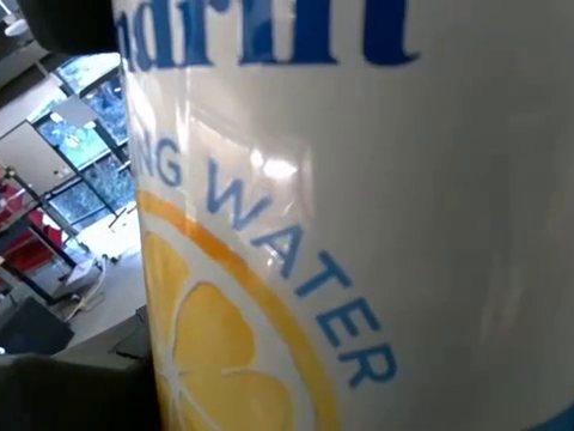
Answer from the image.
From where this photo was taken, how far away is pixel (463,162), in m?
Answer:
That's 0.040 metres.
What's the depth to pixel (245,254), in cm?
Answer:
Roughly 4.7 centimetres from the viewpoint.
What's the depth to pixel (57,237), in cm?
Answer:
It's about 458.7 centimetres away.
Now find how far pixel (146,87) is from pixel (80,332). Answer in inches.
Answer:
Roughly 151.6 inches in a straight line.
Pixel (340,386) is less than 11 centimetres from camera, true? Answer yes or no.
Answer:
yes
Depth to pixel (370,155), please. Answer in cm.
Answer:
Depth: 4.1 centimetres.
